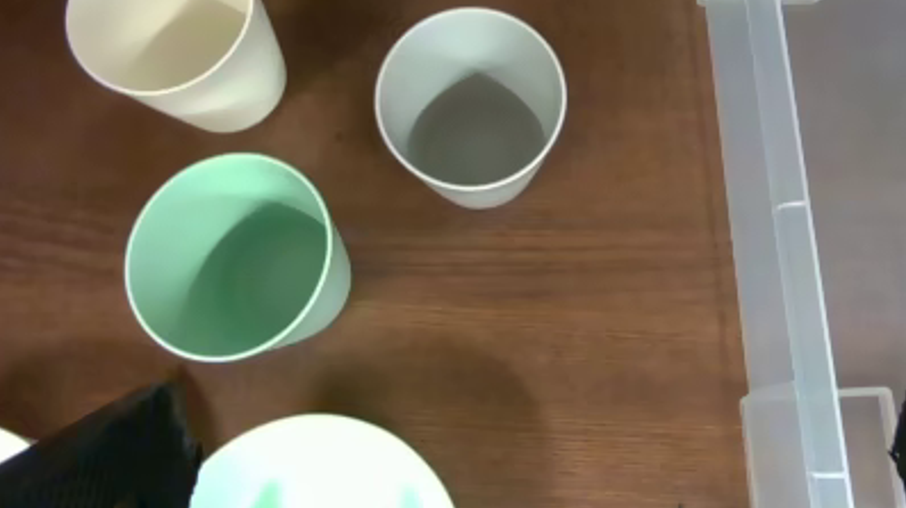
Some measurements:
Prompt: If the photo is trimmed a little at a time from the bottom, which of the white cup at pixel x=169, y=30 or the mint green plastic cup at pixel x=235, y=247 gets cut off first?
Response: the mint green plastic cup

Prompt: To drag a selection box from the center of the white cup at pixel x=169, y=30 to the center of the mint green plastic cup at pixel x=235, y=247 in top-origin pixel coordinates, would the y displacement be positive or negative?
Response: positive

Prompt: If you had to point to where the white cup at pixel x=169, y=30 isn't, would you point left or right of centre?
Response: right

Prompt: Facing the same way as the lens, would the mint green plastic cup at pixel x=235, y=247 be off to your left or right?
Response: left

